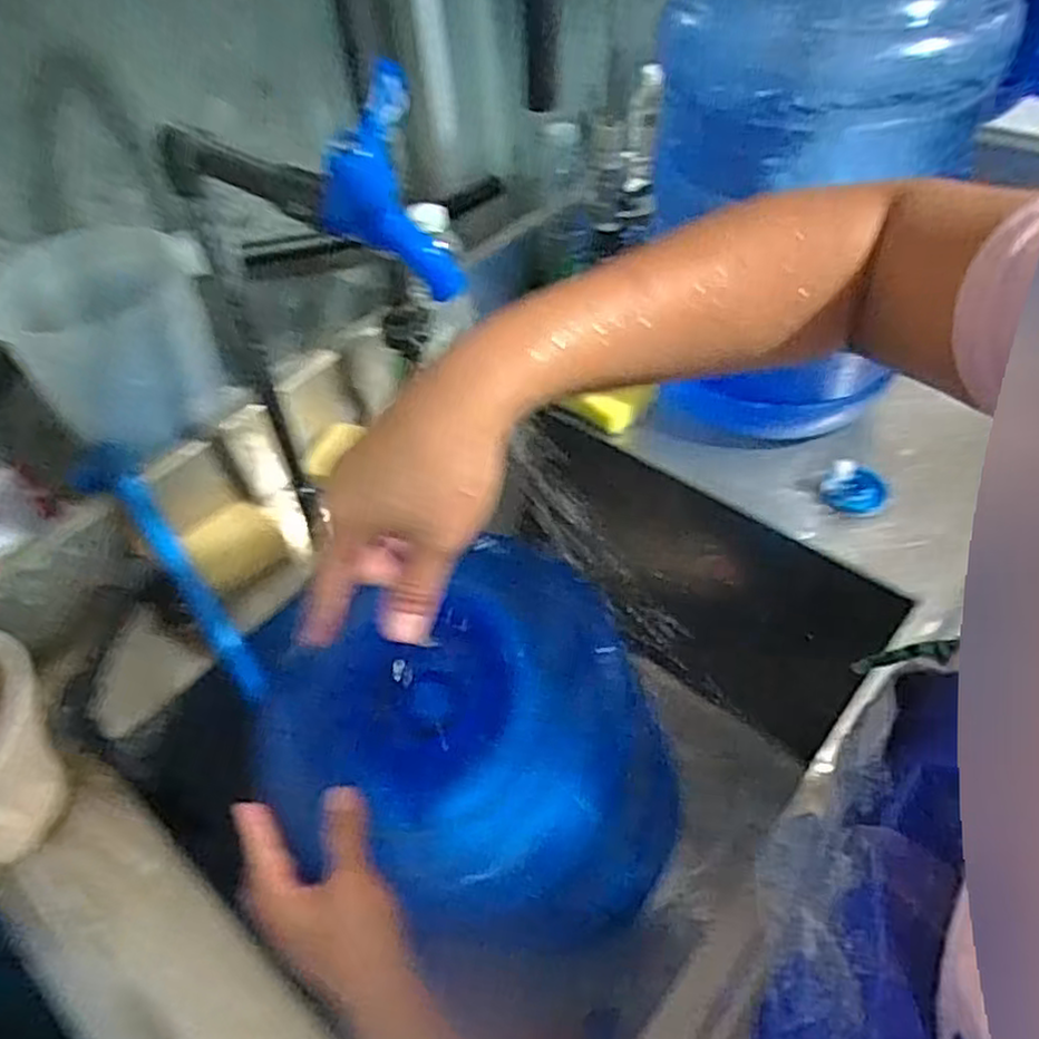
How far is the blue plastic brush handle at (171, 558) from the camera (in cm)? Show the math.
Edges: (87, 453), (268, 687)
True size ≈ 24.4 cm
Size in pixels = √((268 - 87)² + (687 - 453)²) = 296 px
Focal length ≈ 780 px
Distance = focal length · true size / size in pixels = 780 · 24.4 / 296 = 64.3 cm
